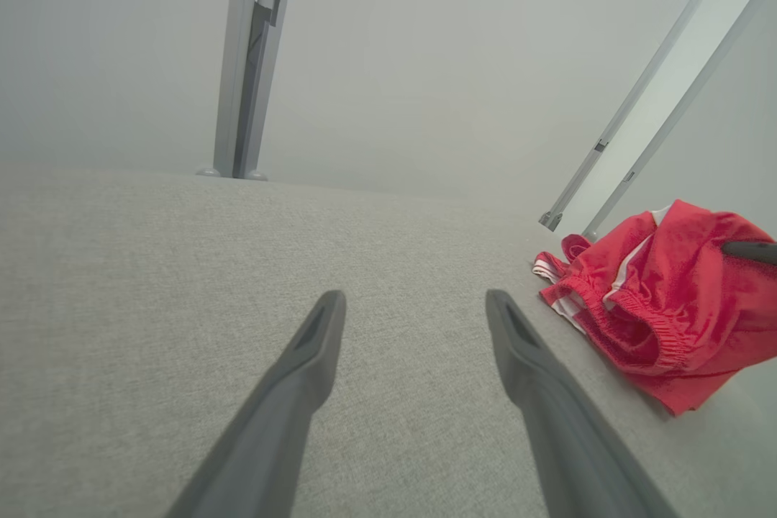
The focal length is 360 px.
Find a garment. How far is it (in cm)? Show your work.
Position in the image: (673, 303)
Edge pixels: (611, 362), (745, 219)
Span in pixels = sqrt((745 - 611)**2 + (362 - 219)**2) = 196 px
Physical span ~ 16.0 cm
Depth = focal length * physical span / span in pixels = 360 * 16.0 / 196 = 29.4 cm
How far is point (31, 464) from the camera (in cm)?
10.7
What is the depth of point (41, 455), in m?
0.110
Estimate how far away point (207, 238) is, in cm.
23.1
